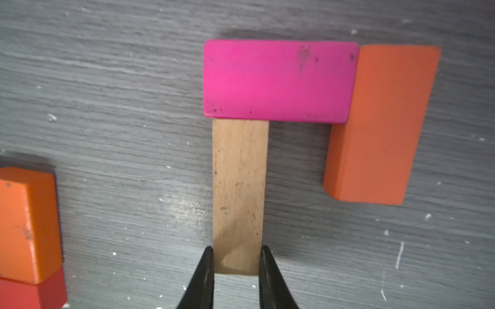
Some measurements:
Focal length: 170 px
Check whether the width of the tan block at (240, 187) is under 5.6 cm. yep
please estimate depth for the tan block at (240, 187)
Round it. 8 cm
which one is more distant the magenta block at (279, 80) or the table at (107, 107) the table
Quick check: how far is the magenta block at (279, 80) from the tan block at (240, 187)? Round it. 4 cm
